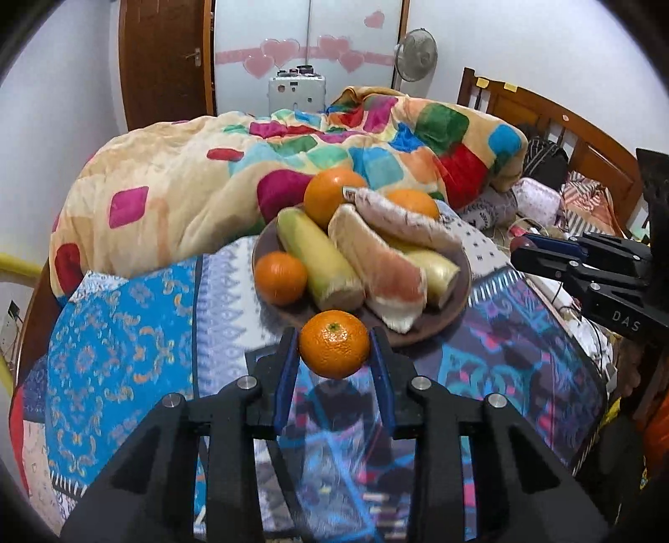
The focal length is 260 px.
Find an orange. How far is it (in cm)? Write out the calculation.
Pixel: (333, 338)
Edge pixels: (305, 324), (362, 364)
Apparent span = √((362 − 305)² + (364 − 324)²) = 70 px
True span ≈ 3.1 cm
Distance = focal length × true span ÷ apparent span = 260 × 3.1 ÷ 70 = 11.5 cm
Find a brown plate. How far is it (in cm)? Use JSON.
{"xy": [433, 321], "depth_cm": 17.2}
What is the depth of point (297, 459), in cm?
11.7
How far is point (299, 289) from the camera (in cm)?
17.0
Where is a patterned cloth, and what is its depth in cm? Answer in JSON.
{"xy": [168, 193], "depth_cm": 36.9}
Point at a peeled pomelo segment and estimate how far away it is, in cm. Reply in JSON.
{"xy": [396, 285], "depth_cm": 16.1}
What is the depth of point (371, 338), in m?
0.109
